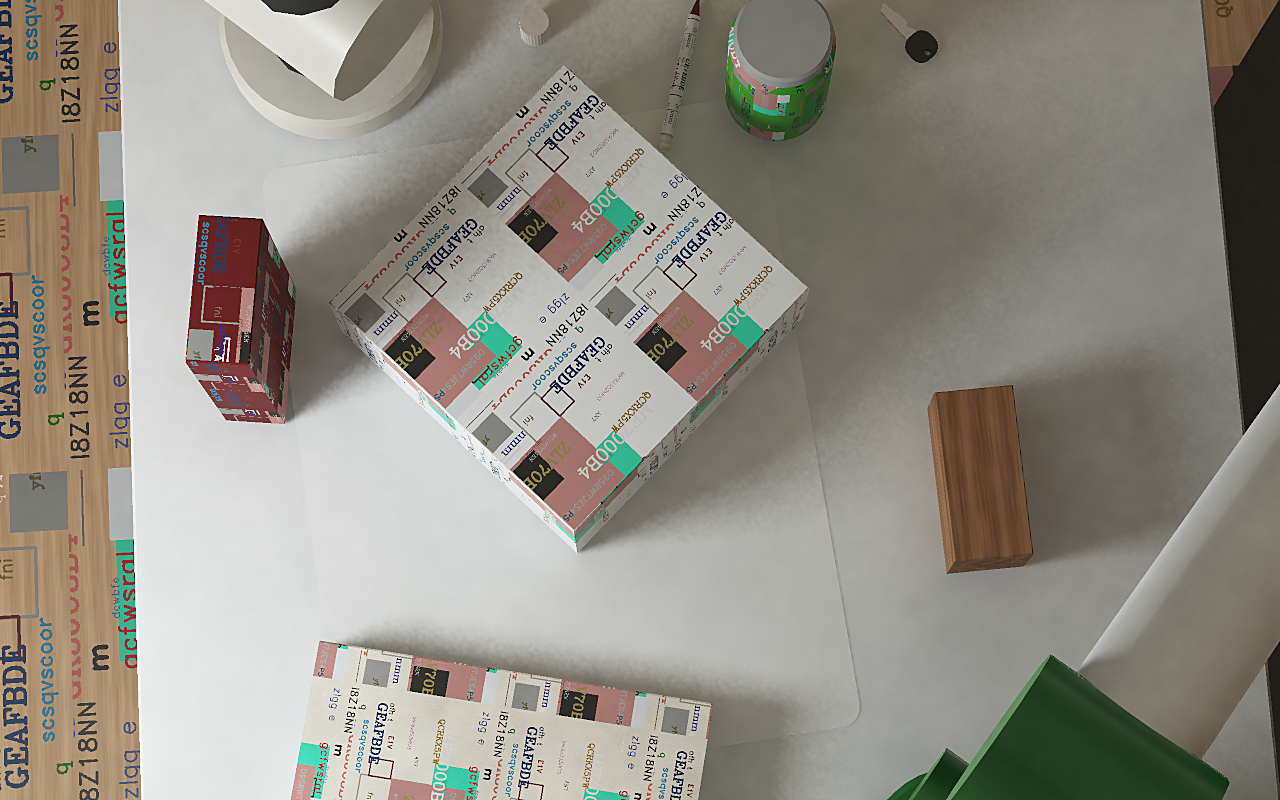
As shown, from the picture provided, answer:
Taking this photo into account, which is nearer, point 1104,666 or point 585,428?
point 1104,666

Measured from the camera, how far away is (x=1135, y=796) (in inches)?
51.39

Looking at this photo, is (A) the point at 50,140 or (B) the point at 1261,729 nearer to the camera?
(B) the point at 1261,729

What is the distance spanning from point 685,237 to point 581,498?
0.172m

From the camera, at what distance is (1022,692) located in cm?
136.3

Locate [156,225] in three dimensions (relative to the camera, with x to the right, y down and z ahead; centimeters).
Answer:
(-30.6, -11.1, 202.6)

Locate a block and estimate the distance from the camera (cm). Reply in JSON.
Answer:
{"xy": [979, 479], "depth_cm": 193.9}

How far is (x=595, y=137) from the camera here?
1949 millimetres

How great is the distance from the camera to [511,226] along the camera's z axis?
1.938 meters

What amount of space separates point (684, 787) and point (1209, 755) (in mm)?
325

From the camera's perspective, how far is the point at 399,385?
6.566 feet

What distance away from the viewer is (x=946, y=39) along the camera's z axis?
204.8 cm

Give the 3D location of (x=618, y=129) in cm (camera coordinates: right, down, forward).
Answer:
(-1.3, -16.5, 194.9)

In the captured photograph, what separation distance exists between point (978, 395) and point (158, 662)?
53.0cm

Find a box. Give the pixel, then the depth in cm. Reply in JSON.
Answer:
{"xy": [570, 307], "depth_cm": 192.8}

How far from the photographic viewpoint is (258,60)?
2010mm

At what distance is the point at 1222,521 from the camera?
1.399 meters

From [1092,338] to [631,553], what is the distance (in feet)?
1.050

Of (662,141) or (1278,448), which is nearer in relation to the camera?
(1278,448)
